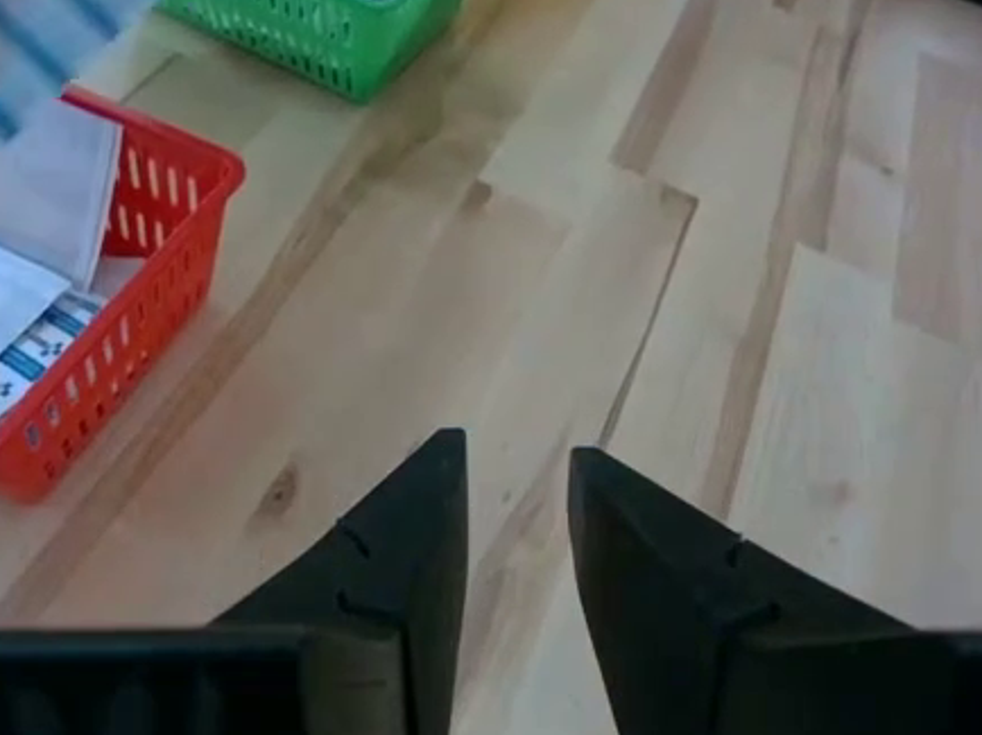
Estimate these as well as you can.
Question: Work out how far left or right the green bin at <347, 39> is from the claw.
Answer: Best guess: 2.0 inches left.

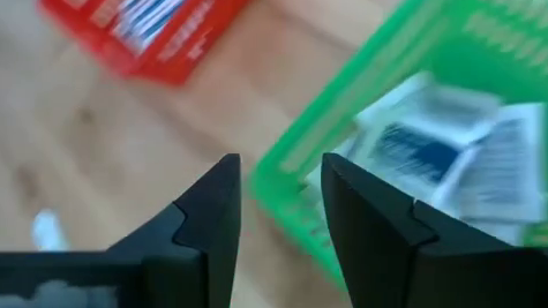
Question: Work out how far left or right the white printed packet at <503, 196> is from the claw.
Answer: Best guess: 3.5 inches right.

